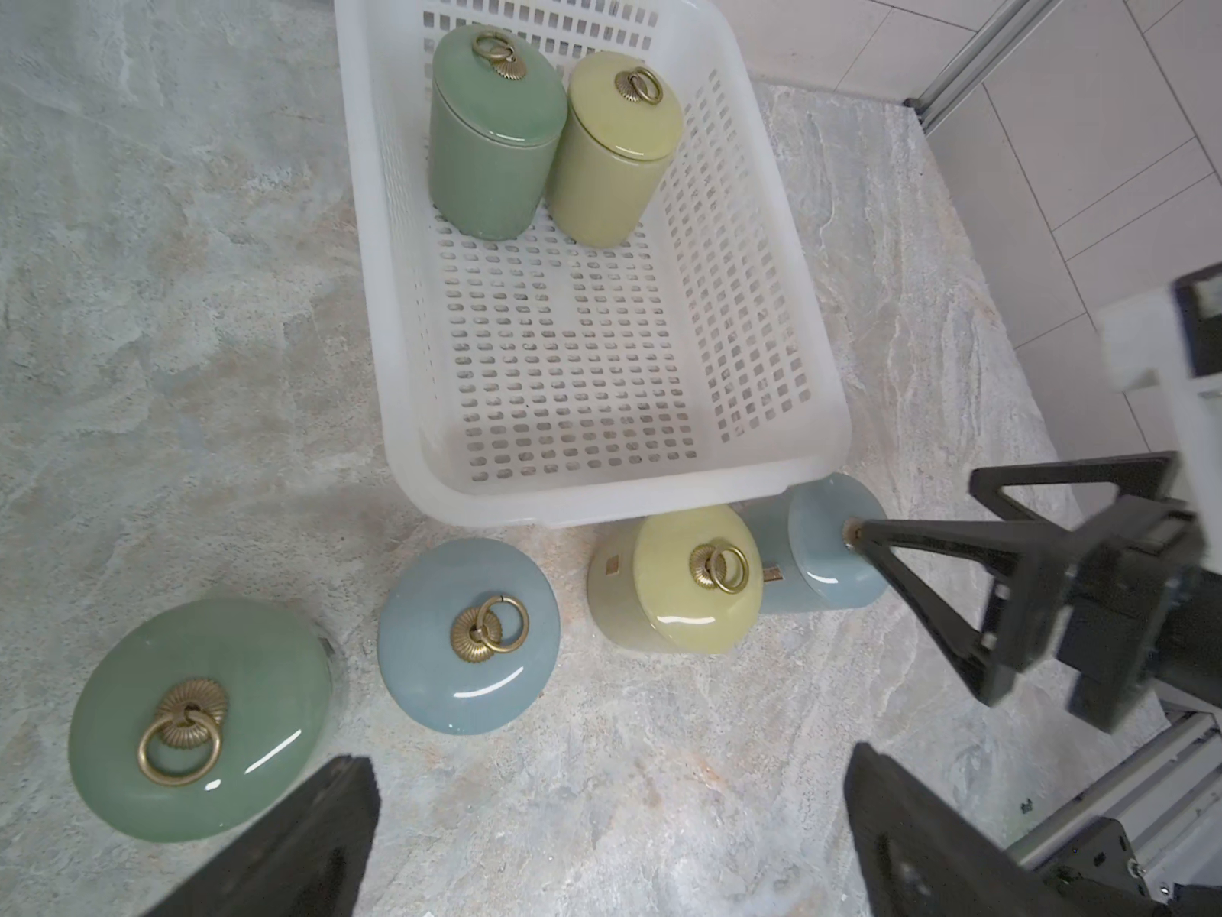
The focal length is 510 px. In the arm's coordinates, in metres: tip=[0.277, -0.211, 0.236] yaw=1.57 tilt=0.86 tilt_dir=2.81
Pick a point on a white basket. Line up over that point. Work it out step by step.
White basket: pixel (614, 500)
Going straight down, the gripper lands at: (498, 710)
Error right in the picture ≈ 0.047 m
Error up in the picture ≈ 0.088 m
Picture right, in the arm's axes = (cos(yaw), sin(yaw)) = (cos(1.57), sin(1.57)) = (0.001, 1.000)
Picture up, in the arm's axes = (-sin(yaw), cos(yaw)) = (-1.000, 0.001)
Move = error right * picture right + error up * picture up = 0.047 * (0.001, 1.000) + 0.088 * (-1.000, 0.001) = (-0.088, 0.047) m
Target = tip + move = (0.277, -0.211) + (-0.088, 0.047) = (0.189, -0.164) m
Distance to move = sqrt((-0.088)^2 + 0.047^2) = 0.100 m
Already lined up (within 0.02 m)? 0.100 >= 0.02, so no
